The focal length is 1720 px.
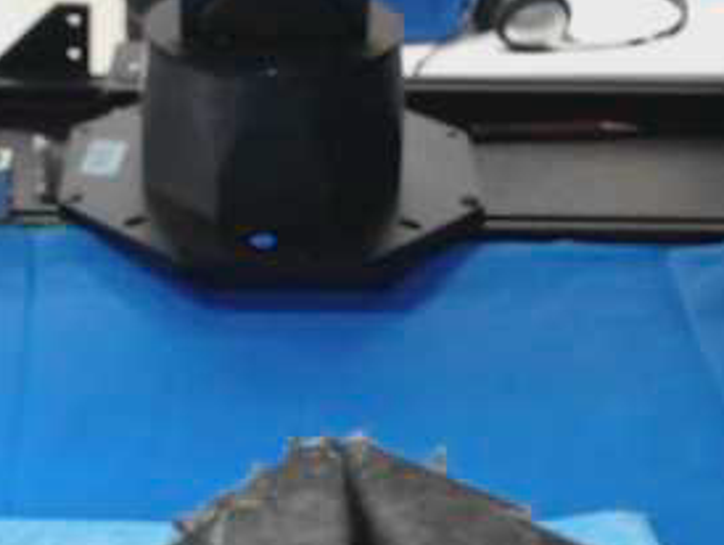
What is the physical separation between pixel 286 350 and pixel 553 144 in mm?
224

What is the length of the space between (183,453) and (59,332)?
99 millimetres

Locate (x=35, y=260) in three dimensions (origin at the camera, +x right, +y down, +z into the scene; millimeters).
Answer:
(-141, -6, 737)

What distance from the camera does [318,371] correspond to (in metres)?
0.667

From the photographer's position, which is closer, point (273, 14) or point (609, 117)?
point (273, 14)

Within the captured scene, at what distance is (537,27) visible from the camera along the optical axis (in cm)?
114.3

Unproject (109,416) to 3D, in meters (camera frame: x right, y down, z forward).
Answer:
(-0.094, 0.053, 0.633)

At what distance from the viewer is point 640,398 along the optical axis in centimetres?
66.5

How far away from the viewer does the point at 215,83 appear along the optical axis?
0.673 m

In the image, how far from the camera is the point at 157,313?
0.699 metres

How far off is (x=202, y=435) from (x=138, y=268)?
130mm

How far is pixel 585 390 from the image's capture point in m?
0.668

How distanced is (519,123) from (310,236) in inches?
7.56

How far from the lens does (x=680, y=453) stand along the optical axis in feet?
2.086

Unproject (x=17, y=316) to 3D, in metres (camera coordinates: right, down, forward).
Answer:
(-0.141, 0.017, 0.697)

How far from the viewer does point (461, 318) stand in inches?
27.89

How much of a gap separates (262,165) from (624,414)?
17.2 centimetres

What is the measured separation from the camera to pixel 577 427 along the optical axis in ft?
2.121

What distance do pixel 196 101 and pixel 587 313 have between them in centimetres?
18.3
